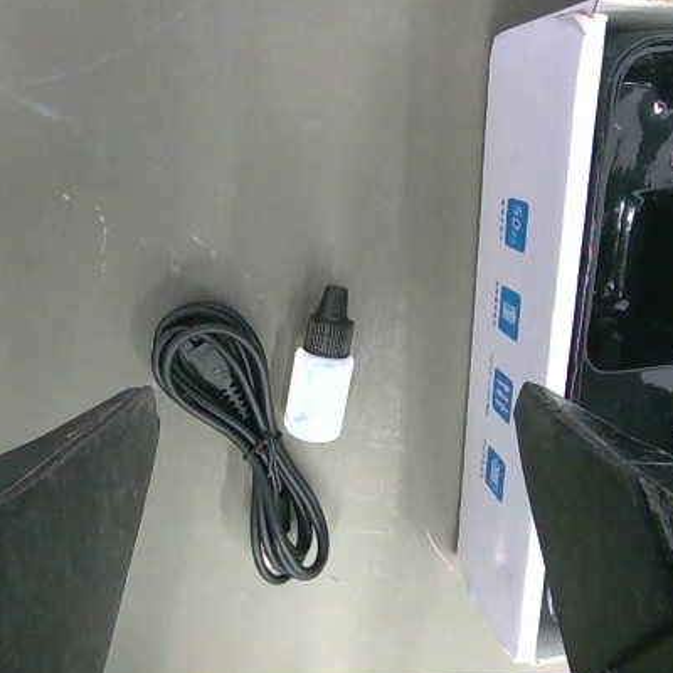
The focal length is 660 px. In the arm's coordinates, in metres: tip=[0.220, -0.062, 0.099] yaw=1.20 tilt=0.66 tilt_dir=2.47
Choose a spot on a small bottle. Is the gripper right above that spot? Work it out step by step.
Small bottle: at (323, 364)
Where the gripper would land: (280, 314)
Gap right in the image ≈ 0.012 m
Gap up in the image ≈ -0.014 m
Image right, in the arm's axes = (cos(yaw), sin(yaw)) = (cos(1.20), sin(1.20)) = (0.362, 0.932)
Image up, in the arm's axes = (-sin(yaw), cos(yaw)) = (-0.932, 0.362)
Move = gap right × image right + gap up × image up = 0.012 × (0.362, 0.932) + (-0.014) × (-0.932, 0.362) = (0.017, 0.006) m
Goal = tip + move = (0.220, -0.062) + (0.017, 0.006) = (0.237, -0.056) m
Distance to move = √(0.017² + 0.006²) = 0.018 m
Lined up (within 0.02 m)? 0.018 < 0.02, so yes
